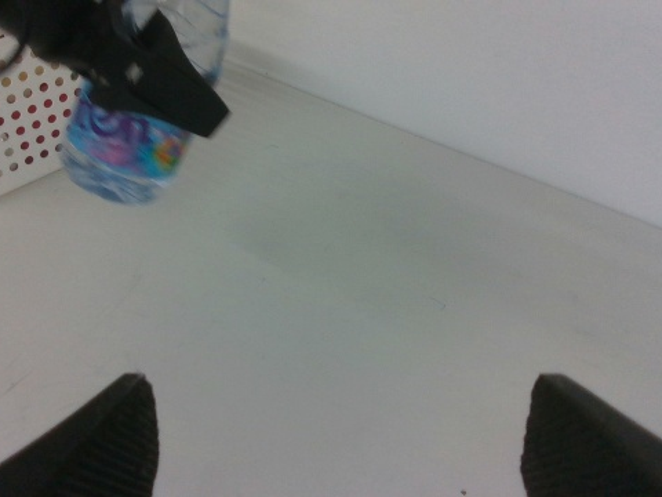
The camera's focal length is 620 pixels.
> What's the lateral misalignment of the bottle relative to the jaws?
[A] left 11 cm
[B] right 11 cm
[A]
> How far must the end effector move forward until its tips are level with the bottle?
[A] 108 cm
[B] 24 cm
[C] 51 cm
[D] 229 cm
[B]
